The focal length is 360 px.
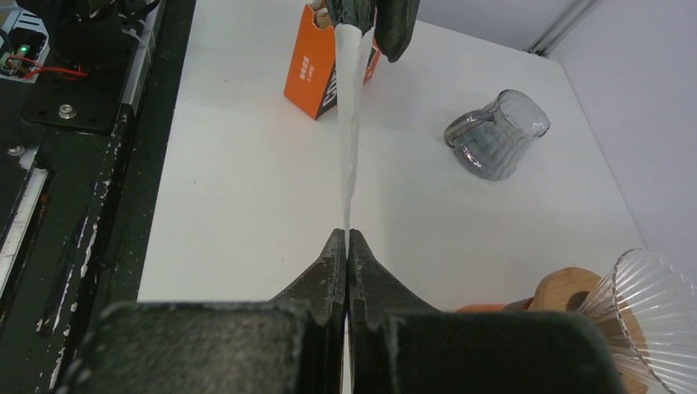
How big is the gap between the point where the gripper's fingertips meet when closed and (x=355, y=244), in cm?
2.8

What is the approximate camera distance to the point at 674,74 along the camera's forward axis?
1.804 feet

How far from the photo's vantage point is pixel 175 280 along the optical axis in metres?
0.310

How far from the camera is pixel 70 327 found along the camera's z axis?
0.881ft

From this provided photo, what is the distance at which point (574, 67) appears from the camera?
0.712 m

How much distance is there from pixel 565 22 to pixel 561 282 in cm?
68.0

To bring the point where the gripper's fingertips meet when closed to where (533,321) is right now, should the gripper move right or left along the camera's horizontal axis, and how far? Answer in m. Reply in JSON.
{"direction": "right", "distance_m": 0.019}

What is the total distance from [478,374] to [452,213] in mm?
439

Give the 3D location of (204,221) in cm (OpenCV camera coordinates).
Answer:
(-14.2, 2.3, 34.2)

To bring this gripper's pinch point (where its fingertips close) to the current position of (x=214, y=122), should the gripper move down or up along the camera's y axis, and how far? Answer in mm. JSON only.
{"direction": "up", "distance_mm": 100}

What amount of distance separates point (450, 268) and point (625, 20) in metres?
0.591

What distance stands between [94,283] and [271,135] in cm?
22.3

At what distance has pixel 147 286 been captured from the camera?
0.300 m

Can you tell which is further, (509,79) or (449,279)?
(509,79)

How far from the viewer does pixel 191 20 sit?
17.96 inches

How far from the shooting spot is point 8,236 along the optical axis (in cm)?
28.0

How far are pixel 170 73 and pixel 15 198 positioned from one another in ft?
0.663

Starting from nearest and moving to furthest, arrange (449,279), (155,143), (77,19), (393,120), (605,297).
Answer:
(605,297)
(77,19)
(155,143)
(449,279)
(393,120)

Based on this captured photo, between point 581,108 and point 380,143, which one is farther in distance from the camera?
point 581,108

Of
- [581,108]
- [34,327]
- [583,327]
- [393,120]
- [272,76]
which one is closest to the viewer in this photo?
[583,327]

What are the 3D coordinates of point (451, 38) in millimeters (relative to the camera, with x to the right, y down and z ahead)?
(183, -291, 645)

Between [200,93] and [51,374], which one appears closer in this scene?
[51,374]

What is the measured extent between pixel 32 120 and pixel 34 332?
0.626ft

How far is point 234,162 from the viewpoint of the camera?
1.252ft

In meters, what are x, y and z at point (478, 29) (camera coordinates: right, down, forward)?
(0.267, -0.354, 0.740)

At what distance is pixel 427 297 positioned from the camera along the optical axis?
0.386 meters

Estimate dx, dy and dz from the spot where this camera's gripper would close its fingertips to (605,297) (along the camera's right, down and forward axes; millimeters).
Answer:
(171, 50, 84)
